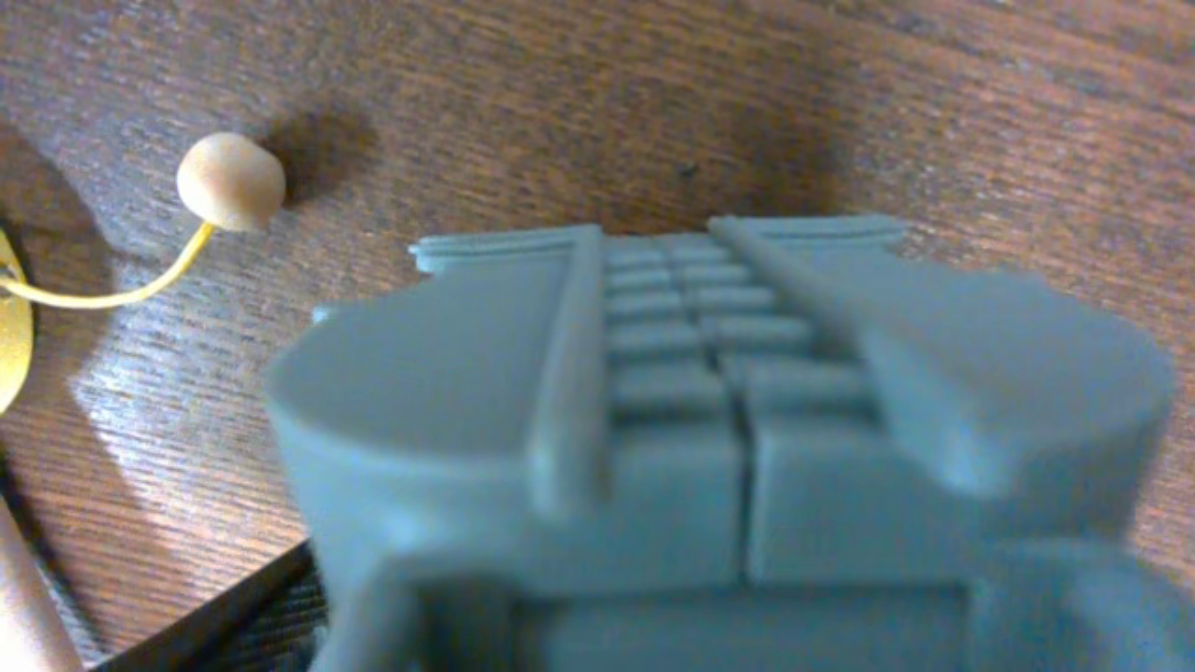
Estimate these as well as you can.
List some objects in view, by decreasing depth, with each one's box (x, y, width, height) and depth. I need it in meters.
- yellow string: [0, 222, 217, 88]; 0.082 m
- yellow object: [0, 133, 286, 248]; 0.076 m
- wooden bead: [177, 133, 109, 98]; 0.076 m

